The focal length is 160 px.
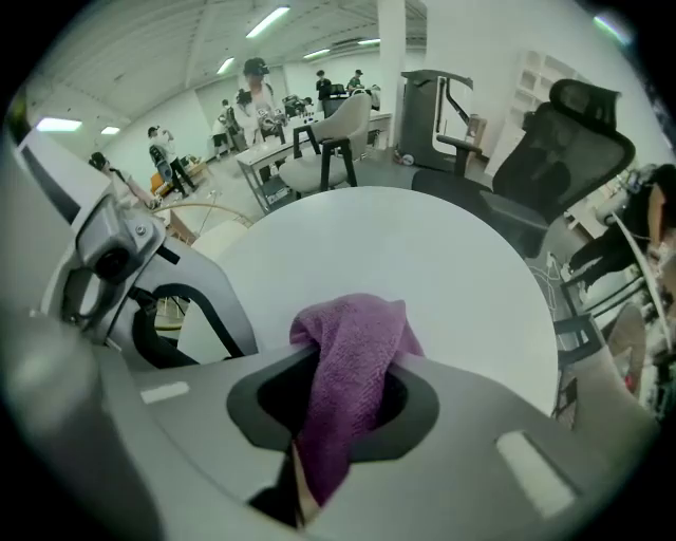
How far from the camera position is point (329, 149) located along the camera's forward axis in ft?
2.064

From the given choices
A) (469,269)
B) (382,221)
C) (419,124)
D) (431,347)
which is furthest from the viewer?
(419,124)

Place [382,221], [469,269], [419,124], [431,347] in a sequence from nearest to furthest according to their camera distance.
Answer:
[431,347], [469,269], [382,221], [419,124]

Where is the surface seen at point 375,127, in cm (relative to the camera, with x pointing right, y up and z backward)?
(55.2, 199.0, -186.3)

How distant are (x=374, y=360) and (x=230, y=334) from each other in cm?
9.6

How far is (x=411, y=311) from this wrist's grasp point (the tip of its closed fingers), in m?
0.098

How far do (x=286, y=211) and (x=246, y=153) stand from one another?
154.4 centimetres

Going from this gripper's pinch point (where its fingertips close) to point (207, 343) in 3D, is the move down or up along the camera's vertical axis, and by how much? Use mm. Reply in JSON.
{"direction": "down", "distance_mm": 48}

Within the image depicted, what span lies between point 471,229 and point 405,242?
115 mm

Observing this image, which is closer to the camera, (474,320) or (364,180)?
(474,320)

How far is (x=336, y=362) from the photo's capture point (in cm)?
7.7

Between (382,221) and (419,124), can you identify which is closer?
(382,221)

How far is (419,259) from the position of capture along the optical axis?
18.5 cm

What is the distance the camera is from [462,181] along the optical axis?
0.682m

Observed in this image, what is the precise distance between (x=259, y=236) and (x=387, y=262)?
20.3 cm

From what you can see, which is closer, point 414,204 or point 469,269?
point 469,269

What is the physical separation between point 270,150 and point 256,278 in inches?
55.86

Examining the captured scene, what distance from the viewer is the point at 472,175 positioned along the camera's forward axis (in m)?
1.623

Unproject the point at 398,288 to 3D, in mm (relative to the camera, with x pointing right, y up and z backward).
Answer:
(68, -27, -170)

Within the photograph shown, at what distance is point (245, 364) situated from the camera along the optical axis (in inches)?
2.56

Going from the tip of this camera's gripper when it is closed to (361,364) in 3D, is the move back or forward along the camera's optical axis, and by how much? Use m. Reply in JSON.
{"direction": "back", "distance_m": 0.034}

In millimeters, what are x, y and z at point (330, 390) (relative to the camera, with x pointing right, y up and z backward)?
(-4, -66, -71)

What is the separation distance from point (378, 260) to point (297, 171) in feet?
3.021

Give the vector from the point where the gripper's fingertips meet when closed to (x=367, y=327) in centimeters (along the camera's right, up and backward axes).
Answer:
(2.4, 1.8, 2.0)

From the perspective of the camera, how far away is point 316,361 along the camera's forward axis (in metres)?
0.088

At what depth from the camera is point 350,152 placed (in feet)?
2.227

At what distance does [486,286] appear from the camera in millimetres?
152
